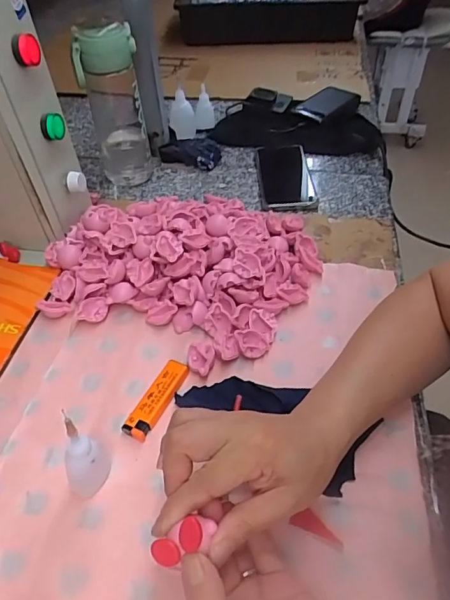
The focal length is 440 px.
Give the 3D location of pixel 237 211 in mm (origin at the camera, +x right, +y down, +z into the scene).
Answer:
(16, -112, 553)

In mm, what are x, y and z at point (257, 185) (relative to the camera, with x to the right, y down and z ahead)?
(48, -169, 643)

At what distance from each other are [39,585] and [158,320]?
245 mm

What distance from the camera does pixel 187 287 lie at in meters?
0.454

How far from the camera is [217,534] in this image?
9.88 inches

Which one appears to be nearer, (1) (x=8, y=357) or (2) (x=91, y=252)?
(1) (x=8, y=357)

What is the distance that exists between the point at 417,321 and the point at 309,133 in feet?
1.453

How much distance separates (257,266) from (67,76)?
840mm

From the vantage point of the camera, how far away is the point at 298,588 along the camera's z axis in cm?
26.8

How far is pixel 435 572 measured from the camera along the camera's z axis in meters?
0.308

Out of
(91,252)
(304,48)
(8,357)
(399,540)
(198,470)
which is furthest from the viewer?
(304,48)

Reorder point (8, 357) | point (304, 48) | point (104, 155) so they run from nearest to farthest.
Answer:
point (8, 357) < point (104, 155) < point (304, 48)

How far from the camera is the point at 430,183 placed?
189.3 centimetres

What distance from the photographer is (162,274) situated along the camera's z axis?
19.13 inches

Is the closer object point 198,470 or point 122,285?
point 198,470

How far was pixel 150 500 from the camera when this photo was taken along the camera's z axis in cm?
34.5

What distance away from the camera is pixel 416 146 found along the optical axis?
72.52 inches

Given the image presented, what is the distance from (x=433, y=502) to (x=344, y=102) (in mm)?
647

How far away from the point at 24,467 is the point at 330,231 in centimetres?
42.3

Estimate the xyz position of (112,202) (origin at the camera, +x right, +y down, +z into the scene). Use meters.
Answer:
(-0.160, -0.139, 0.626)

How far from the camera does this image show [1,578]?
0.309 metres

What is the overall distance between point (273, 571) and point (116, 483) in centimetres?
14.4
